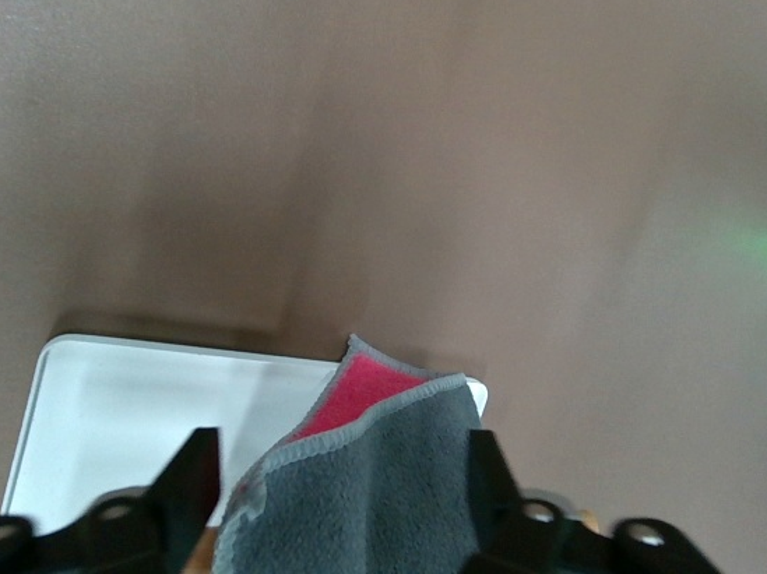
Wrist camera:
Tell me which way, left or right, the TCP should go for the white tray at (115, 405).
Left

Is the cloth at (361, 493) less than 30 mm from the gripper's fingertips? (yes/no)
Yes

How far forward, along the gripper's axis, is the white tray from the tips of the jaws?
About 79 mm

